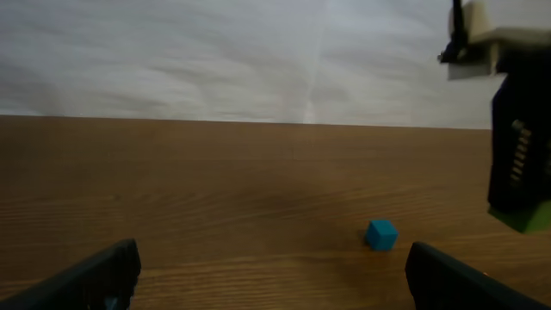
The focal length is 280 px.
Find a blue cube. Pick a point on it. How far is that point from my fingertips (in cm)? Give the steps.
Where the fingertips would meet: at (270, 258), depth ≈ 9.6 cm
Blue cube: at (381, 235), depth ≈ 33.8 cm
Forward = object depth - fingertip depth = 33.8 - 9.6 = 24.2 cm
Right of the fingertips ≈ 13.6 cm
Down from the fingertips ≈ 6.1 cm
Total distance = √(forward² + right² + down²) = √(24.2² + 13.6² + 6.1²) = 28.4 cm
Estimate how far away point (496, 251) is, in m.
0.37
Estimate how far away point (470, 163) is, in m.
0.61
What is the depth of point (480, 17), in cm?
19.1
